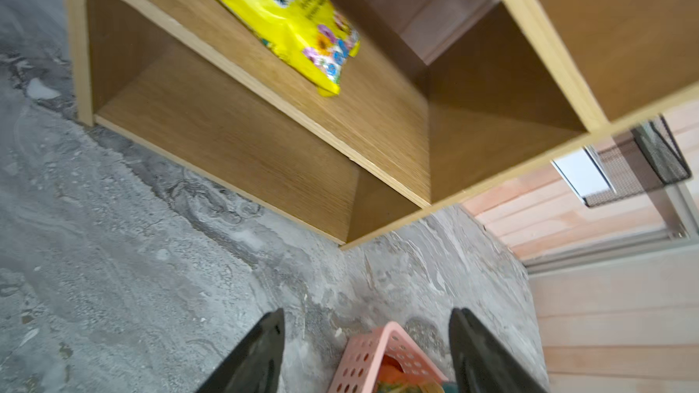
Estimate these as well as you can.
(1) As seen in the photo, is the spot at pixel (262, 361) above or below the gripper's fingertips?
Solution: In the photo, the spot at pixel (262, 361) is below the gripper's fingertips.
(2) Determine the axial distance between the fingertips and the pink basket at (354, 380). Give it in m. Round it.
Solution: 0.09 m ahead.
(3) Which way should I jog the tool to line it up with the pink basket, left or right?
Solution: Left, no doubt.
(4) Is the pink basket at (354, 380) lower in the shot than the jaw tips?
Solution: Yes.
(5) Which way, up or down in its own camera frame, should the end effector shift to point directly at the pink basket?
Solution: Down from the camera's view.
